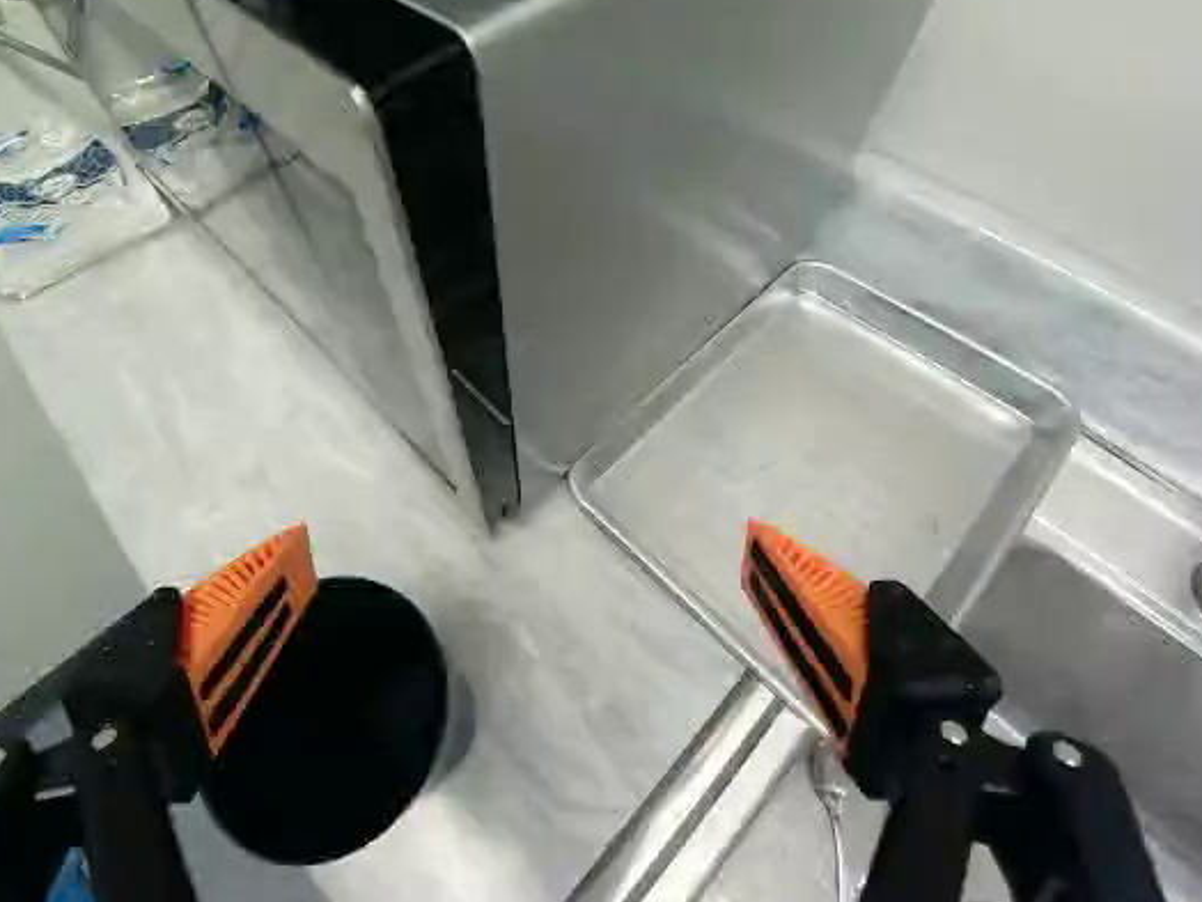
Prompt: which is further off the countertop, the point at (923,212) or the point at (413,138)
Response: the point at (413,138)

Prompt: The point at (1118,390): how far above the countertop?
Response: about 27 mm

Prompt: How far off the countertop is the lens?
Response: about 380 mm

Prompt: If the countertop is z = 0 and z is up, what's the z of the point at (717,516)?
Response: about 0 mm

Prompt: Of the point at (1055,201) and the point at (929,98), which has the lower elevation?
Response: the point at (1055,201)

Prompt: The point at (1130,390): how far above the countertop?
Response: about 32 mm

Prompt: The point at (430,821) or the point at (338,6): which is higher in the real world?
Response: the point at (338,6)

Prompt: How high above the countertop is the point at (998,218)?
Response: about 84 mm

